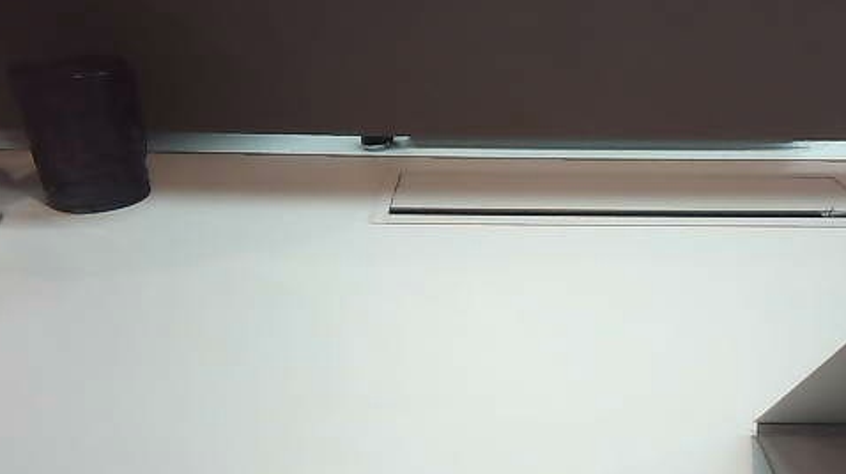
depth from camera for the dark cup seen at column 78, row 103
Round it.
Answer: 52 centimetres
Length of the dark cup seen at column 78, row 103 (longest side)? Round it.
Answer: 10 centimetres
